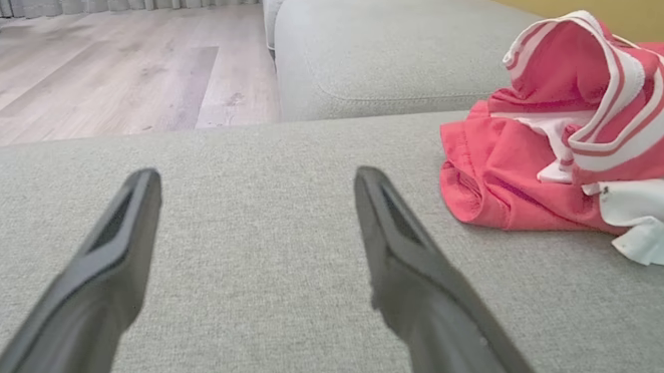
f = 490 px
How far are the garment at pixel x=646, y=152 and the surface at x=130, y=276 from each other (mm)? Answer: roughly 285 mm
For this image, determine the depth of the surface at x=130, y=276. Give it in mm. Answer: roughly 78 mm
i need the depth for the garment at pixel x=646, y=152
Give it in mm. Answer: roughly 281 mm
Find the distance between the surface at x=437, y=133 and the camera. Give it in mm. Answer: roughly 441 mm
